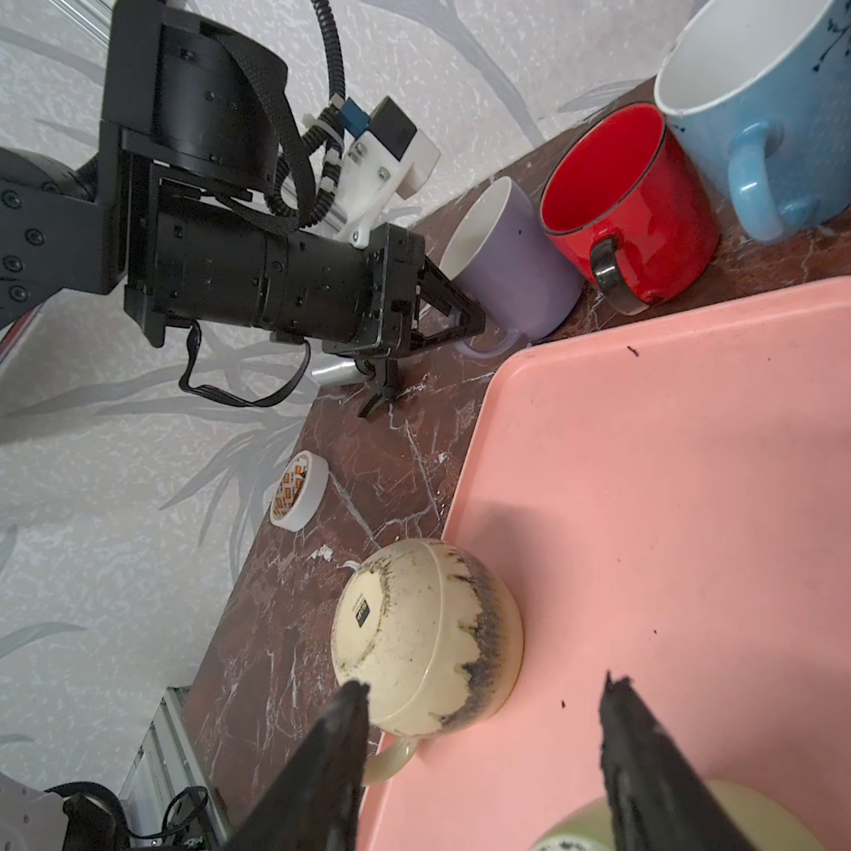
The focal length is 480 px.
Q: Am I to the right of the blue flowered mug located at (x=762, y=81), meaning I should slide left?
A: no
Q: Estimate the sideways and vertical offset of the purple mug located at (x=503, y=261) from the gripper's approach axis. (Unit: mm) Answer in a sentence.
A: In the end effector's frame, pointing the fingers straight at the purple mug located at (x=503, y=261) calls for a shift of 21 millimeters right and 35 millimeters up.
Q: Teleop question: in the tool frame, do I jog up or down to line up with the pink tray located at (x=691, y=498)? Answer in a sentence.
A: For pointing at the pink tray located at (x=691, y=498), the required vertical shift in the tool frame is down.
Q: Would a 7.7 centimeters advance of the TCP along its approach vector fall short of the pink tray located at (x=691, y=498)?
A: yes
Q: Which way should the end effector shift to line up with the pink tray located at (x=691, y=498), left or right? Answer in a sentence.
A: To line up with the pink tray located at (x=691, y=498), the gripper must shift right.
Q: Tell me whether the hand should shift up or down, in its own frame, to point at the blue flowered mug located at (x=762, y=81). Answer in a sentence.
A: In the gripper's frame, the vertical direction toward the blue flowered mug located at (x=762, y=81) is up.
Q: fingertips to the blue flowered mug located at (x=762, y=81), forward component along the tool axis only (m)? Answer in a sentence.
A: The along-axis distance from the fingertips to the blue flowered mug located at (x=762, y=81) works out to 0.174 meters.
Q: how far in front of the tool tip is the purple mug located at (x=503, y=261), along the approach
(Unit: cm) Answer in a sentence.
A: The forward distance from the fingertips along the gripper's pointing direction to the purple mug located at (x=503, y=261) is 28.3 centimeters.
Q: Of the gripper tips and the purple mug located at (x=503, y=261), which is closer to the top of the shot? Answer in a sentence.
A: The purple mug located at (x=503, y=261) is closer to the top edge than the gripper tips.
